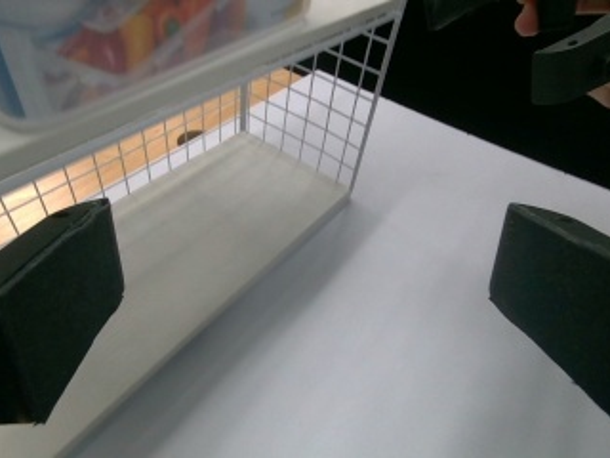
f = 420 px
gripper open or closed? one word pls Open
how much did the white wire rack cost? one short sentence Can't tell the rack's price from a photo.
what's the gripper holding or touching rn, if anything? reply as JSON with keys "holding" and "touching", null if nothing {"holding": null, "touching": null}
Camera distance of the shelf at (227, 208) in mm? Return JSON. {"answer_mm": 390}
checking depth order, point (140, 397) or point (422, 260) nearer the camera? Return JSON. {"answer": "point (140, 397)"}
